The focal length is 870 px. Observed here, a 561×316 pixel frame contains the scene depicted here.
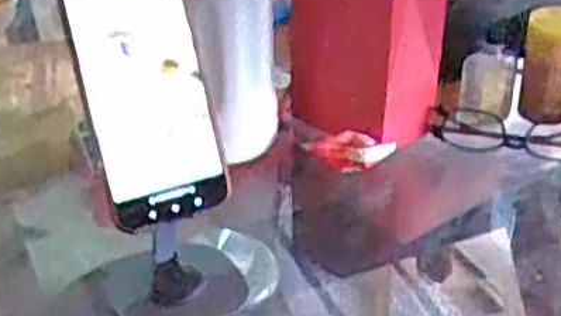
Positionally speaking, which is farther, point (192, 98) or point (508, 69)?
point (508, 69)

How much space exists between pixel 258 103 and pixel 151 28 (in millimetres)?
192

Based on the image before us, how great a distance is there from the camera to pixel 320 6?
0.70 meters

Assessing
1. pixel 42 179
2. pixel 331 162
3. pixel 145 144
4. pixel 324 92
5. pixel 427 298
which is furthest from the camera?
pixel 427 298

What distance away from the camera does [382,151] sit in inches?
26.15

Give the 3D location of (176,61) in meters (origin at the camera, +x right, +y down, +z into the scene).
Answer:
(-0.062, -0.058, 0.525)

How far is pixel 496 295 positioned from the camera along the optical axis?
1217mm

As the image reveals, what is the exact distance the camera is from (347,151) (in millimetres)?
666

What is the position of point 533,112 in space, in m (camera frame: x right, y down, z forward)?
(0.218, -0.039, 0.748)

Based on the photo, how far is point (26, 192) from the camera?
0.93 meters

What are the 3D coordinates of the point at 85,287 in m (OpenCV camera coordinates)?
(-0.210, 0.138, 0.945)

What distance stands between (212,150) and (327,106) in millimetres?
318

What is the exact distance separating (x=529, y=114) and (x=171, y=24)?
1.197ft

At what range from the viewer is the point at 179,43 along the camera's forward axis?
0.52 meters

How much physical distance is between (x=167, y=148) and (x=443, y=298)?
75.7 centimetres

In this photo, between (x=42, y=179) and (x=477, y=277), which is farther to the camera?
(x=477, y=277)

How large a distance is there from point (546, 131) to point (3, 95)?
71.6 cm

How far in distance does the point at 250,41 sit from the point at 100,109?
0.16 meters

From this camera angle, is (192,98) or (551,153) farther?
(551,153)

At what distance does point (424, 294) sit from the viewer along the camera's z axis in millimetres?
1193

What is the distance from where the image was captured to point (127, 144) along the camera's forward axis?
511mm

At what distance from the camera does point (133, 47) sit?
1.664 feet

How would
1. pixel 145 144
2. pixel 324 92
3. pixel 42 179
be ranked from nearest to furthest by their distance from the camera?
pixel 145 144 < pixel 324 92 < pixel 42 179
